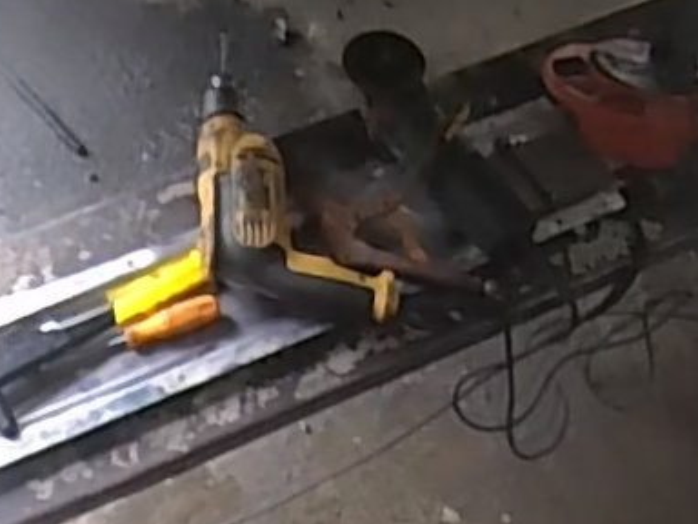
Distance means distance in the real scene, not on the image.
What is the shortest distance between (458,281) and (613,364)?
0.57 metres

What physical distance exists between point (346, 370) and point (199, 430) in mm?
145

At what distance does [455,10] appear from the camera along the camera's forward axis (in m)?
1.82

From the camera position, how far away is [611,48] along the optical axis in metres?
1.14

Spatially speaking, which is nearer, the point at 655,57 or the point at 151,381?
the point at 151,381

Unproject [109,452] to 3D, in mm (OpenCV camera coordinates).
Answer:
(-212, 168, 995)

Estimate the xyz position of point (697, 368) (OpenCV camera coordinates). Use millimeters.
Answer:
(465, 141, 1560)

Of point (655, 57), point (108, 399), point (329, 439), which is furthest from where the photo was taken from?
point (329, 439)

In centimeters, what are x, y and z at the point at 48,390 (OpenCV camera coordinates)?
(-27.0, 11.5, 100.2)

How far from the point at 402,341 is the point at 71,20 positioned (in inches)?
37.58

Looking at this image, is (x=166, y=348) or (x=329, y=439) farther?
(x=329, y=439)

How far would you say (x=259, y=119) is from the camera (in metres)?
1.71

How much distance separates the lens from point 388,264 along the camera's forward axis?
1.07m

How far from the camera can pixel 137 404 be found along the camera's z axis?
39.12 inches

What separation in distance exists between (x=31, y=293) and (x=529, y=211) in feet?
1.55

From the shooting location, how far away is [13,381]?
3.258ft

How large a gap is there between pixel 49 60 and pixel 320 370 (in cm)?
90.9

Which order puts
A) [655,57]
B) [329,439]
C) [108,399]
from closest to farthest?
[108,399] < [655,57] < [329,439]

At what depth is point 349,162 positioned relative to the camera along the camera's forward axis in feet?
3.78

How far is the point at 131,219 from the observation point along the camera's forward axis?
1.09m

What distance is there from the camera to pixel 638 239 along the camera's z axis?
3.671 feet

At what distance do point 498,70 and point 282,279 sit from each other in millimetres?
353

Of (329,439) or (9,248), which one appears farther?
(329,439)
